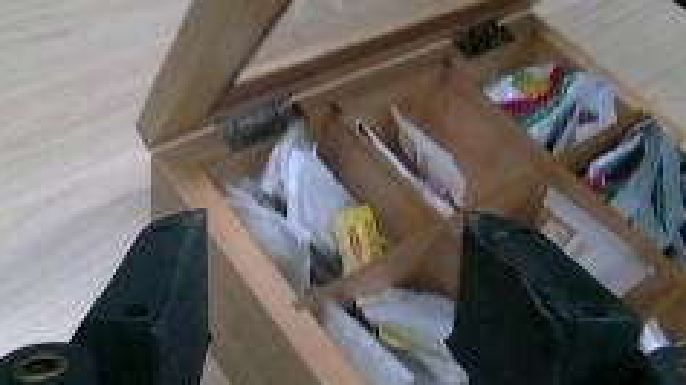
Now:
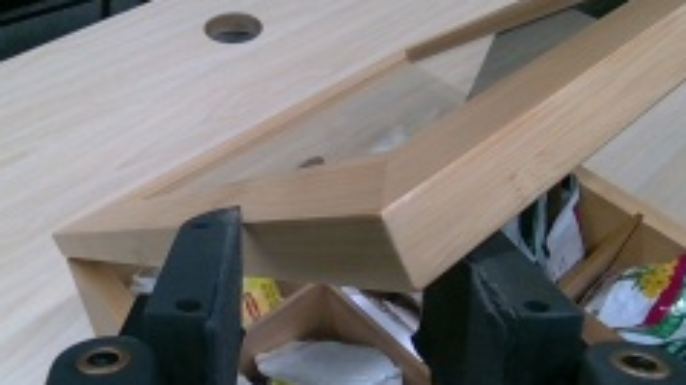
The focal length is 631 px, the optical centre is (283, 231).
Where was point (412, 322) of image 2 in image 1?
hidden
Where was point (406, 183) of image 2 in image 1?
moved
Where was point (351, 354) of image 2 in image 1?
hidden
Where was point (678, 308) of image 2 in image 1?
out of view
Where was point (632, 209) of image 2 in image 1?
out of view
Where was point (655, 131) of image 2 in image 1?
out of view
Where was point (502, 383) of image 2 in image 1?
on the gripper
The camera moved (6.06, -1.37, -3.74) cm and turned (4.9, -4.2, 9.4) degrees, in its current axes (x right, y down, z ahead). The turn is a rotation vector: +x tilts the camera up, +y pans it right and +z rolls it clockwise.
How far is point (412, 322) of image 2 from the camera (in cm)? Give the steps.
Match in image 1: hidden, so can't triangulate
Depth by eye ≈ 26.9 cm
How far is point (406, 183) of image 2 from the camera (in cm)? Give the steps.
Match in image 1: it moved, so can't triangulate
Depth by eye ≈ 8.4 cm
